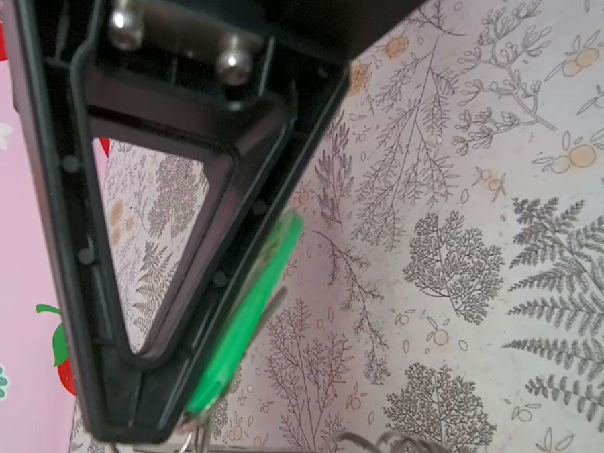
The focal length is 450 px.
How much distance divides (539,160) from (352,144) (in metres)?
0.136

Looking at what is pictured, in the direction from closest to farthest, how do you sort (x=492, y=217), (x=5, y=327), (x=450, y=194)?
(x=492, y=217) < (x=450, y=194) < (x=5, y=327)

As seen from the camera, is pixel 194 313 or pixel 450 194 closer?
pixel 194 313

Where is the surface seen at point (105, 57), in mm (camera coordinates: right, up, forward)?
(-35, 28, 75)

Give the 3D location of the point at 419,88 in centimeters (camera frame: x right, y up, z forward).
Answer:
(8.2, 9.7, 37.9)

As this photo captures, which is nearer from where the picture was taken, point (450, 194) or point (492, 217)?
point (492, 217)

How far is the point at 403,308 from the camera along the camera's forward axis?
0.332m

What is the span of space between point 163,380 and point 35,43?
0.059 meters

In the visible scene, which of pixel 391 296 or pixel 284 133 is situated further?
pixel 391 296

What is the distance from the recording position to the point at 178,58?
3.32 inches

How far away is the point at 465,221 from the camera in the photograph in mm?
326

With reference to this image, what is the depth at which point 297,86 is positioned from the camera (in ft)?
0.308

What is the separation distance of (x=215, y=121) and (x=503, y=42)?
310 millimetres

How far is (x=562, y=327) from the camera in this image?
10.93 inches

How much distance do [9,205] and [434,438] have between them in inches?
24.73

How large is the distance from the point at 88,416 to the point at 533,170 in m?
0.298

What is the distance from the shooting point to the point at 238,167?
0.099 metres

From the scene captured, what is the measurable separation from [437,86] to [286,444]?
10.91 inches

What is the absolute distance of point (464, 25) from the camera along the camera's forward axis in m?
0.373

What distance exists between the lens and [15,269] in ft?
1.938

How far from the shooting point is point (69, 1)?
0.226 ft

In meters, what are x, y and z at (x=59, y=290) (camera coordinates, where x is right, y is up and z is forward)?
(-0.044, -0.011, 0.073)

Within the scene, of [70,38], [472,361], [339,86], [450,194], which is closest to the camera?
[70,38]
